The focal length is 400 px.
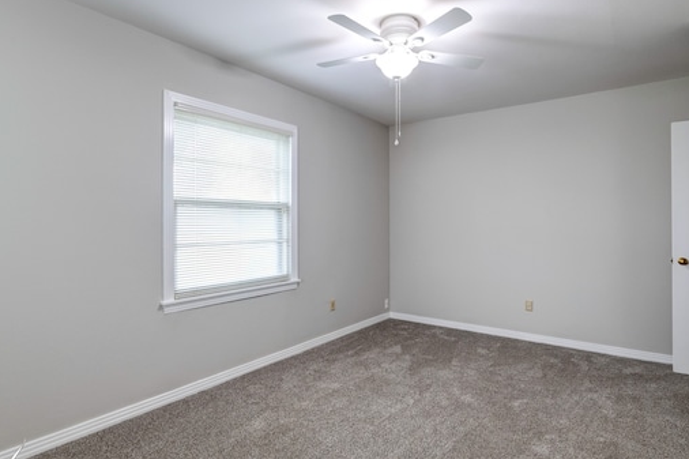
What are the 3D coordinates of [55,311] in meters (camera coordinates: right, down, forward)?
(-1.65, 0.47, 2.36)

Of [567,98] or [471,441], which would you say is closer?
[471,441]

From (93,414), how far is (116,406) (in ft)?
0.44

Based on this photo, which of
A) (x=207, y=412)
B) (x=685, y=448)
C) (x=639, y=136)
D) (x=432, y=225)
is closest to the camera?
(x=685, y=448)

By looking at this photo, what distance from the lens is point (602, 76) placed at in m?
3.42

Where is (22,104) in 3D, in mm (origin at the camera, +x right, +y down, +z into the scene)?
(-1746, -682, 2238)

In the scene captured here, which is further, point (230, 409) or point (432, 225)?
point (432, 225)

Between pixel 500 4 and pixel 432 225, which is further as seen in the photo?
pixel 432 225

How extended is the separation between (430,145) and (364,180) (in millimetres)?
948

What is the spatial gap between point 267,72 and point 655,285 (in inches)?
156

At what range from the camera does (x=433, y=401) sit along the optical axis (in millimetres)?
2815

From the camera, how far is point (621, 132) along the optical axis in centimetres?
371

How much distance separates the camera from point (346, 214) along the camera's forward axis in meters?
4.52

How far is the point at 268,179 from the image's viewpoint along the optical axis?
145 inches

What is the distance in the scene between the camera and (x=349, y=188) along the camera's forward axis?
4.56 metres

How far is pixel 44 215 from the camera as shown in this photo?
2.31 metres

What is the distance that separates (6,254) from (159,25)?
1.64 metres

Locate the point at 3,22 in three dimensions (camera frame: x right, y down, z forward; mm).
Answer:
(-1789, -1089, 2169)

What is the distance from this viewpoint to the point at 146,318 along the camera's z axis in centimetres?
277

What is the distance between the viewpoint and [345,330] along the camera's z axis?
449cm

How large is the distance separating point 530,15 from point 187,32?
2.22 metres

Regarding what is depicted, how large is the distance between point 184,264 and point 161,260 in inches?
7.8

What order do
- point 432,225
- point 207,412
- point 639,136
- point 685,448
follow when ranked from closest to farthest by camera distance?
point 685,448 → point 207,412 → point 639,136 → point 432,225
